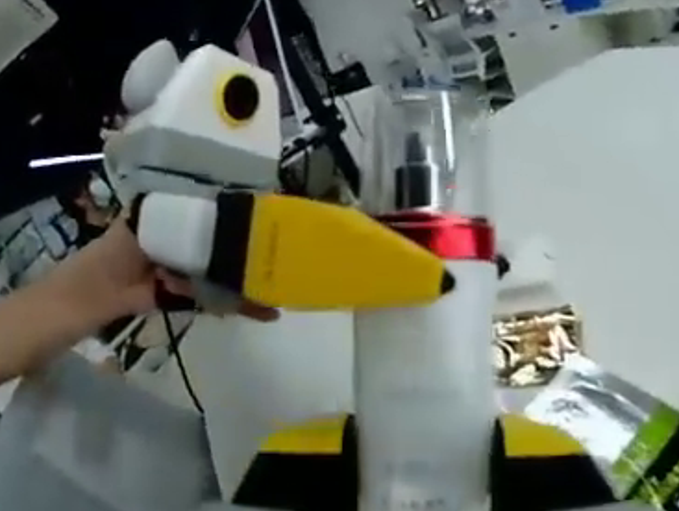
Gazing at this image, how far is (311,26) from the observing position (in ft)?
14.194

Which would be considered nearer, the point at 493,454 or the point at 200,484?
the point at 493,454

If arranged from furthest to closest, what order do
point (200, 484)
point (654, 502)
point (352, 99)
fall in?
point (352, 99)
point (200, 484)
point (654, 502)

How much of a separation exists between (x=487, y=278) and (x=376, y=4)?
4963 millimetres

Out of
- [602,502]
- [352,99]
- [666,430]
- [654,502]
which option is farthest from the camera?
[352,99]

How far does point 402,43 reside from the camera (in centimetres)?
363.0

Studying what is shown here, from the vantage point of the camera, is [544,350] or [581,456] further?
[544,350]

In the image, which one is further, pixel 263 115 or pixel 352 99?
pixel 352 99

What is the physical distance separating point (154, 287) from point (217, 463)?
189 mm

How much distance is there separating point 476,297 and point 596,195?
1.039 ft

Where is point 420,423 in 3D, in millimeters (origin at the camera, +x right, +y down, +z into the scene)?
(18, 41, 86)

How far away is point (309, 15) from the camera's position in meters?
4.055

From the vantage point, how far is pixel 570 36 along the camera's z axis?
6.183 feet

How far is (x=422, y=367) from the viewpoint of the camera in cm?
8.8

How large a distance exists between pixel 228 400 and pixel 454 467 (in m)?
0.322

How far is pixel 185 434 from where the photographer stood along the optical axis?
0.337 meters

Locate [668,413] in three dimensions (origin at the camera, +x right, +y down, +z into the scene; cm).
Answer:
(16.0, 8.5, 13.1)

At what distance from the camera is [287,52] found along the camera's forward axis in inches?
22.76

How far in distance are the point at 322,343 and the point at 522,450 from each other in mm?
286

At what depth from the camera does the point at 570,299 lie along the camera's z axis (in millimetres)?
239

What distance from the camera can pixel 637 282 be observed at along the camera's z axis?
0.697ft

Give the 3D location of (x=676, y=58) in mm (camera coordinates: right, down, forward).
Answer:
(677, -427, 504)

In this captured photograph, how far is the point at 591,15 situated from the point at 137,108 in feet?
8.669
